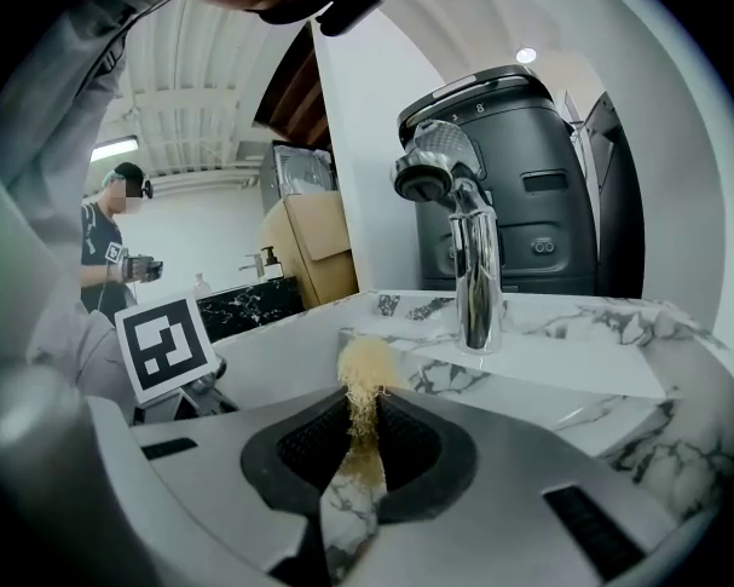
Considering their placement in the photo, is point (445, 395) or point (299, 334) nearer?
point (445, 395)

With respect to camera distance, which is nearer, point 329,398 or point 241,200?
point 329,398

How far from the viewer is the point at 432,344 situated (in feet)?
0.653

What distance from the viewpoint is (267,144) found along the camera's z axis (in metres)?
2.173

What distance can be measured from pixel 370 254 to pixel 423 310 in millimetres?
483

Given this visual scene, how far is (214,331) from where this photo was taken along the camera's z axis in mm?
509

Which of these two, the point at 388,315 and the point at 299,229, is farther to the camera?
the point at 299,229

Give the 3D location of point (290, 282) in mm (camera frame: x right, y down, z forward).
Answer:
(-307, -45, 702)

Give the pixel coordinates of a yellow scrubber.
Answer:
(365, 370)

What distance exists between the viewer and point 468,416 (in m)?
0.060

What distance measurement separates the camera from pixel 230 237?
2779 mm

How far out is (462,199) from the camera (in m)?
0.141

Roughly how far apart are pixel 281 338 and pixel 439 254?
0.526 m

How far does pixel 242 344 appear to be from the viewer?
19.4 centimetres

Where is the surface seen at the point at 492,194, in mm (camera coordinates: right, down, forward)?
(339, -268, 403)

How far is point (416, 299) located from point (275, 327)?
8.00 inches

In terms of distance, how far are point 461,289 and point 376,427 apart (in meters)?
0.142

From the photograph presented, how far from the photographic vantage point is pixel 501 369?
13.0cm
